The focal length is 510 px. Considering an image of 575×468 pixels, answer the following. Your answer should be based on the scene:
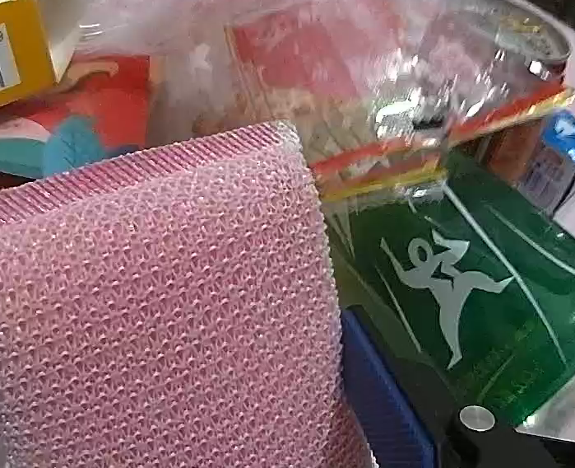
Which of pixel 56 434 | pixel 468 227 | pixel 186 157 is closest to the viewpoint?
pixel 56 434

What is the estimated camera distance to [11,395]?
83mm

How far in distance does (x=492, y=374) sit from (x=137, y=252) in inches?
3.52

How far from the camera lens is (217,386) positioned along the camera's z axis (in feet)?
0.329

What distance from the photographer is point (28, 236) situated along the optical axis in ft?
0.289

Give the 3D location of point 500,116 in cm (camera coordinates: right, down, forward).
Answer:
(6.5, -3.3, 13.9)

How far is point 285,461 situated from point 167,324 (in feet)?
0.138

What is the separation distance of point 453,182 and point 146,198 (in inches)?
3.37

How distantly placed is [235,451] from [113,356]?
34 mm

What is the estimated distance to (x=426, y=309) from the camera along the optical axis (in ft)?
0.413

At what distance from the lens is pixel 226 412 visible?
0.101 metres

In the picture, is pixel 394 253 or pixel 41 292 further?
pixel 394 253

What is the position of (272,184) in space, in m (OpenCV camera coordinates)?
(-0.003, -0.011, 0.109)

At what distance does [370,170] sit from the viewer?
0.425 ft

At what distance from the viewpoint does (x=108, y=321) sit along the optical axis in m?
0.092

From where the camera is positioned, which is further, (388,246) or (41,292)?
(388,246)

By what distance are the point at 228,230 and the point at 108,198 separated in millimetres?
25

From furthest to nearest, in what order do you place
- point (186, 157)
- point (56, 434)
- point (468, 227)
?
point (468, 227), point (186, 157), point (56, 434)

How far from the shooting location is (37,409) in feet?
0.279

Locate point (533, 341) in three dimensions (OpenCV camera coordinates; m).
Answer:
(0.062, 0.027, 0.113)

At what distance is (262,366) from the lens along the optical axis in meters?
0.104

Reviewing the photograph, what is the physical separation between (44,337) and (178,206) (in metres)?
0.037

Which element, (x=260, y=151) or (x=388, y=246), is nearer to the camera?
(x=260, y=151)
